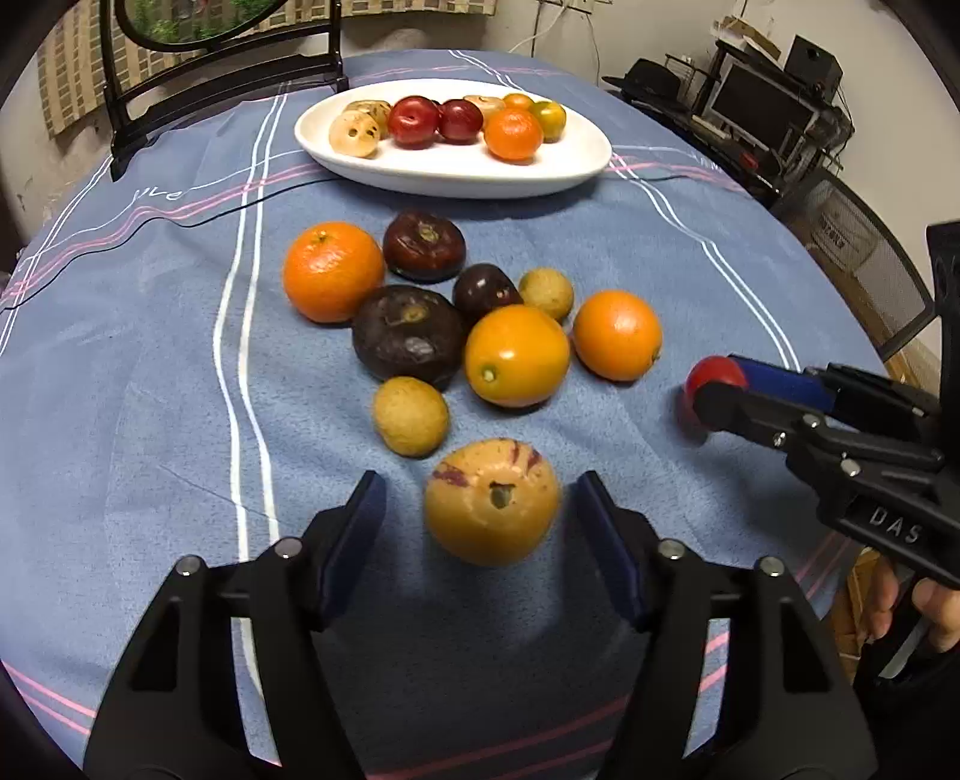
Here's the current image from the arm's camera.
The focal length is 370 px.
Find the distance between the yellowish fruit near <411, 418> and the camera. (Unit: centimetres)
12 cm

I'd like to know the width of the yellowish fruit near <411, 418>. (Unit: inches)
1 in

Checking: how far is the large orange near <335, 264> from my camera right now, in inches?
5 in

